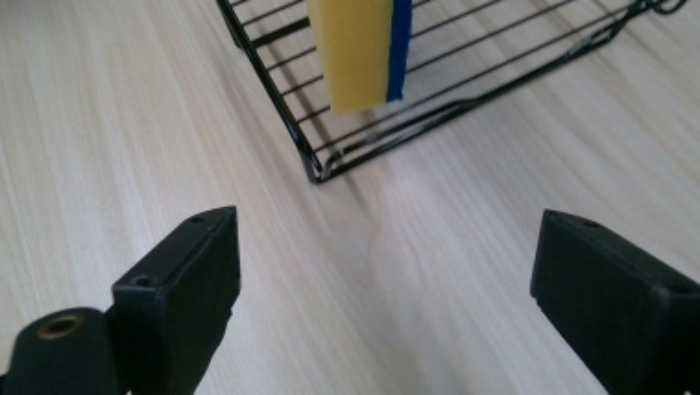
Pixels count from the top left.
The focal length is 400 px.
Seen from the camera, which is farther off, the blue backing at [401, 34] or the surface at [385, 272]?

the surface at [385, 272]

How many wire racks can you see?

One wire rack

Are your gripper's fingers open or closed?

My gripper's fingers are open, with a gap between them.

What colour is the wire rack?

Black

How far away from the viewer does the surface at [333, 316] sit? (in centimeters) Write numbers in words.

eighteen centimetres

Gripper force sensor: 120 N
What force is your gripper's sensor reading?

My gripper force sensor reads 120 N.

